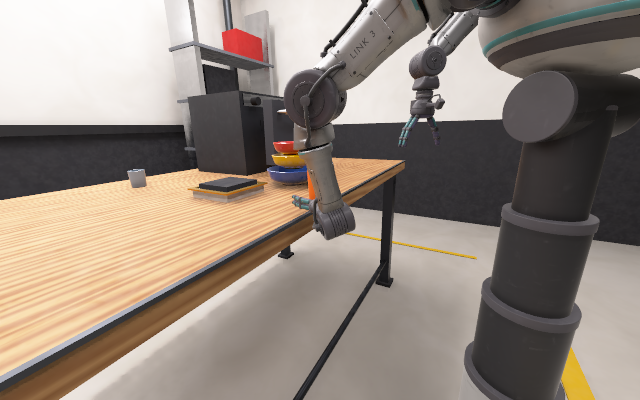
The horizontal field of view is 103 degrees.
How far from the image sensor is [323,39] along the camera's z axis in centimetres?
314.6

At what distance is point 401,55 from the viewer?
2.772 meters

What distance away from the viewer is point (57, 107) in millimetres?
2128

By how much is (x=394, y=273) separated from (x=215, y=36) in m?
3.575

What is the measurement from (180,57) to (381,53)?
2.980m

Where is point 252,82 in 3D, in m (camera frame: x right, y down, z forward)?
(-0.943, -1.642, 3.572)

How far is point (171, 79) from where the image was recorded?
2.899m

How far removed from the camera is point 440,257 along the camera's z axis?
212.4cm

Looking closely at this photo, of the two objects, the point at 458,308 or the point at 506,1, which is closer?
the point at 506,1

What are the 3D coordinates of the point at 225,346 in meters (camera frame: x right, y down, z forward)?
(-0.480, 0.744, 1.298)

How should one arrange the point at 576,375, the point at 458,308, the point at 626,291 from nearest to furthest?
the point at 576,375, the point at 458,308, the point at 626,291

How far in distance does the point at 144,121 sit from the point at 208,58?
1000 millimetres

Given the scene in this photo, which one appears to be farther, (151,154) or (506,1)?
(151,154)

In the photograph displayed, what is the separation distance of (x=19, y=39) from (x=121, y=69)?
65.7 centimetres

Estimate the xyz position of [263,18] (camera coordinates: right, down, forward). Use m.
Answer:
(-0.717, -2.304, 3.244)

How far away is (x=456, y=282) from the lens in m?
1.782

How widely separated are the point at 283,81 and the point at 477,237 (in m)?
3.066

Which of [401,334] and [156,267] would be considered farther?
[401,334]

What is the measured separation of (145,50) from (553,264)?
352.5 centimetres

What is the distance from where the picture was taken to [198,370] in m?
1.172

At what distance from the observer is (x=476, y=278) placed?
182.3cm

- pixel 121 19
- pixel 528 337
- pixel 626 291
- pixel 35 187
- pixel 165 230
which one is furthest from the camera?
pixel 121 19

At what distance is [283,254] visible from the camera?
2.183 meters
